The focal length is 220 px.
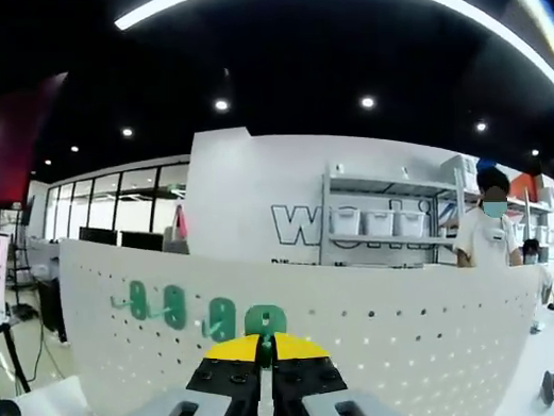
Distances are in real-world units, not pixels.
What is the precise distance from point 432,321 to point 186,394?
20.3 centimetres

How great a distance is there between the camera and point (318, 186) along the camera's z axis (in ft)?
8.696

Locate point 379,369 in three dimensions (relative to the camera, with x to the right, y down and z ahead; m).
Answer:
(0.095, 0.142, 0.148)

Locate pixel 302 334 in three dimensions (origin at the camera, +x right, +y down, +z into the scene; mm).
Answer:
(22, 105, 166)

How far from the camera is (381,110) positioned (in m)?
2.502

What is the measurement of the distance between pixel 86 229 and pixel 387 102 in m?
3.940

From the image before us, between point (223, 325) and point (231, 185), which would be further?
point (231, 185)

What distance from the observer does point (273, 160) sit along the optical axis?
278.5 centimetres

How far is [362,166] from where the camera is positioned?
2631 mm

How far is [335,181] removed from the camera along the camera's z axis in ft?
7.077

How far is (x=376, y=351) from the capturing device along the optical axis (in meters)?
0.152

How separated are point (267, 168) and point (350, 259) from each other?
1464 millimetres

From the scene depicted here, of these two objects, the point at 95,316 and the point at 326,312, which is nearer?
the point at 326,312

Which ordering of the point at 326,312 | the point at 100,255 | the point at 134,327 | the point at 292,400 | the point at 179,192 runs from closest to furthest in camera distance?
1. the point at 292,400
2. the point at 326,312
3. the point at 134,327
4. the point at 100,255
5. the point at 179,192

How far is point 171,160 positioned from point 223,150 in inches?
58.11

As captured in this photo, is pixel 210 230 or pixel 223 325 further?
pixel 210 230

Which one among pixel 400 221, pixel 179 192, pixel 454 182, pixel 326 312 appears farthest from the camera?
pixel 179 192

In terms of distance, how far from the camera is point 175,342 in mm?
181

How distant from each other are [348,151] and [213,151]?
5.570ft

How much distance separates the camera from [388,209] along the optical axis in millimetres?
2488

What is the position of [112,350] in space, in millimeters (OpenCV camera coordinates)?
(-218, 183, 192)

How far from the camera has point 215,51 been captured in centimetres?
191.5

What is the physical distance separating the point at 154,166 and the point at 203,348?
164.96 inches
